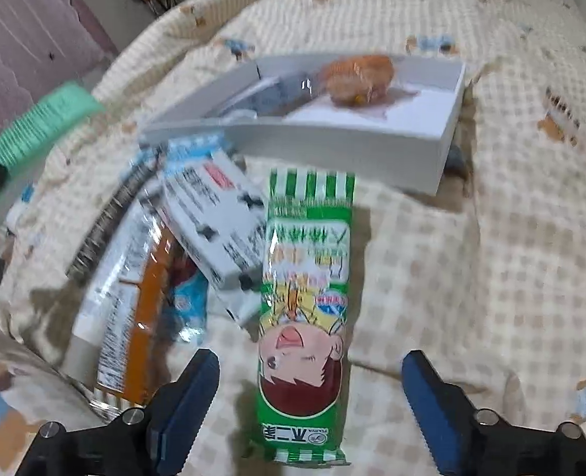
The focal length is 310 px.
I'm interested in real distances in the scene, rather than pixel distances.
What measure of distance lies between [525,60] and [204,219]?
1.167ft

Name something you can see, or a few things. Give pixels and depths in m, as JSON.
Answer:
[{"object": "white patterned packet", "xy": [215, 224], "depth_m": 0.150}, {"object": "green striped snack packet", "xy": [306, 310], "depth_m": 0.126}, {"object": "orange-edged packet", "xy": [134, 310], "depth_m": 0.148}, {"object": "box", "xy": [357, 148], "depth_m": 0.174}, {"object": "bun", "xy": [360, 77], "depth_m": 0.245}]

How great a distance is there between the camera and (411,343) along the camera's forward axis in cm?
12.7

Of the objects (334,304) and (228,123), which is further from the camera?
(228,123)

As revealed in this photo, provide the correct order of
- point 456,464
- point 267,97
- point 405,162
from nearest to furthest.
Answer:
1. point 456,464
2. point 405,162
3. point 267,97

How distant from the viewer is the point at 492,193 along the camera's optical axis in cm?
18.9

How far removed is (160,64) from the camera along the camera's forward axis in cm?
48.8

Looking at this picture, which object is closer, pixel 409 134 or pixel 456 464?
pixel 456 464

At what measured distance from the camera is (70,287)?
0.20 meters

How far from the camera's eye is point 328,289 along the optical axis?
129mm

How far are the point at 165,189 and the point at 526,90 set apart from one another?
314mm

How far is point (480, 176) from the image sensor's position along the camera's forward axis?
0.20 metres

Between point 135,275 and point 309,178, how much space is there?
107mm

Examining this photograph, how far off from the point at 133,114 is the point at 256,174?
401mm

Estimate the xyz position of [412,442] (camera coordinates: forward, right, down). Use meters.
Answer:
(0.103, 0.050, 0.085)

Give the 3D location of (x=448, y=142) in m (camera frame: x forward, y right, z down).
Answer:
(0.180, 0.099, -0.065)

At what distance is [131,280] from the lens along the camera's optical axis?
0.16 meters

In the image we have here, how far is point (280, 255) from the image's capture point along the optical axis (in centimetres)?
13.8
